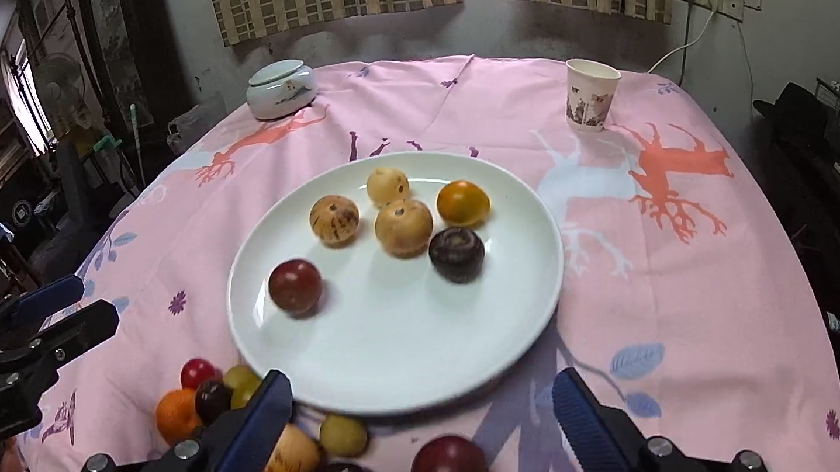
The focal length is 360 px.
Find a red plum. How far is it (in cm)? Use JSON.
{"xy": [295, 287], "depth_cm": 24.0}
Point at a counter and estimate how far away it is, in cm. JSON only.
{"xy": [722, 304], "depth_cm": 21.1}
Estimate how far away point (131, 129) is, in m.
1.227
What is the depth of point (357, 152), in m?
0.415
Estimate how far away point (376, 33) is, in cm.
101.5
